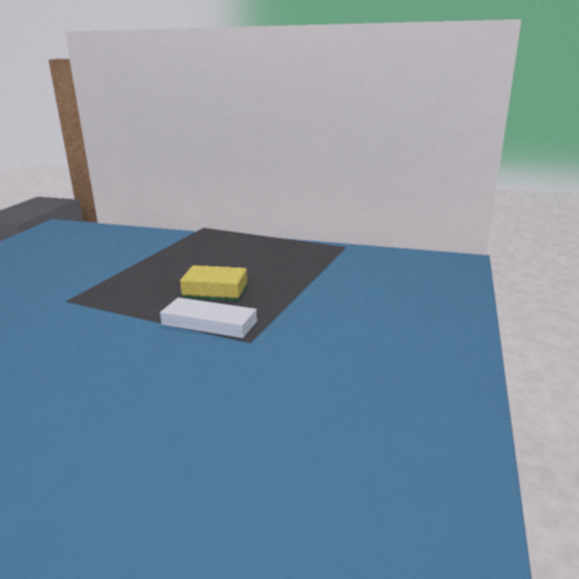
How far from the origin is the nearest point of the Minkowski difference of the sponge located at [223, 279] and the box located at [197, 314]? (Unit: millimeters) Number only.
43

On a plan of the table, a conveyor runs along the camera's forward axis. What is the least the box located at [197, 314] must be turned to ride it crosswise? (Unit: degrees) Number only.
19

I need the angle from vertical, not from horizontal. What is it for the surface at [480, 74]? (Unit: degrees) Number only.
0

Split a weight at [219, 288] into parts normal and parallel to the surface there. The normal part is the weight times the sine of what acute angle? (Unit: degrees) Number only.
0

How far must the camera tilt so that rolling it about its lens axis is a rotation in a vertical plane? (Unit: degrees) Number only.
25

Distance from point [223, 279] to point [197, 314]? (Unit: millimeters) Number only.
111

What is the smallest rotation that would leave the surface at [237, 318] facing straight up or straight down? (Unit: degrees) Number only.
2

